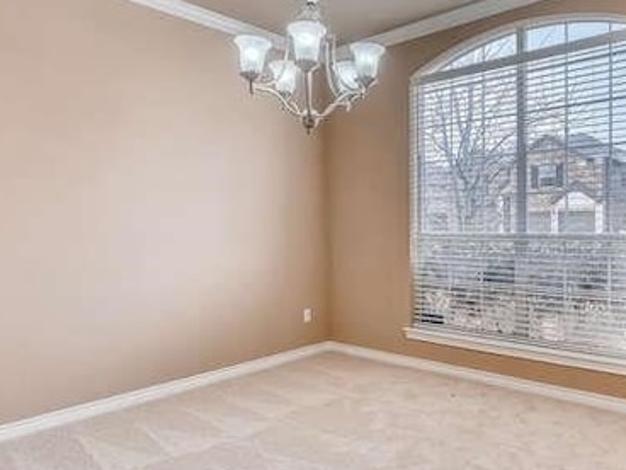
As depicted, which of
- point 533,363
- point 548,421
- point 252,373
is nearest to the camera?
point 548,421

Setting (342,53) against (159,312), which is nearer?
(159,312)

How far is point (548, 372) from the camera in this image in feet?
11.6

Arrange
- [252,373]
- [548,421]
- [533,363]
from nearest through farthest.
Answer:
[548,421]
[533,363]
[252,373]

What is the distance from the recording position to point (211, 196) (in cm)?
422

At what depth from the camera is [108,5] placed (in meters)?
3.67

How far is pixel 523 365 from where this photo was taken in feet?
12.1

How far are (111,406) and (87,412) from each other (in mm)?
150

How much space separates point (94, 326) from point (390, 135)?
264cm

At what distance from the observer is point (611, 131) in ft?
10.5

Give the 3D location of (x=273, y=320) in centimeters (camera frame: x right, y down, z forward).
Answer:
(-32, 73, 463)

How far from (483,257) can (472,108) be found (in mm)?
1154

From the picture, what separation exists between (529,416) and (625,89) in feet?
6.96

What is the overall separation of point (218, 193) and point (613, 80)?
2905 millimetres

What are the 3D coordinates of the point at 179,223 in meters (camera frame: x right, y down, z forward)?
(-0.95, -0.08, 4.04)

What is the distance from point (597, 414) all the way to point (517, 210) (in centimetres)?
144

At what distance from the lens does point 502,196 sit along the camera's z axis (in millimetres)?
3814

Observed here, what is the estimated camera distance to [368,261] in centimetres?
473

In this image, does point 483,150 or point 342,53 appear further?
point 342,53

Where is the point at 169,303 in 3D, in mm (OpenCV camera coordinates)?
(-1002, 490, 3991)

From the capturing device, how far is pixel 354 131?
15.7 ft

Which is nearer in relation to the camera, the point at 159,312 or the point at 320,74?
the point at 159,312

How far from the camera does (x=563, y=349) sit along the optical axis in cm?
347
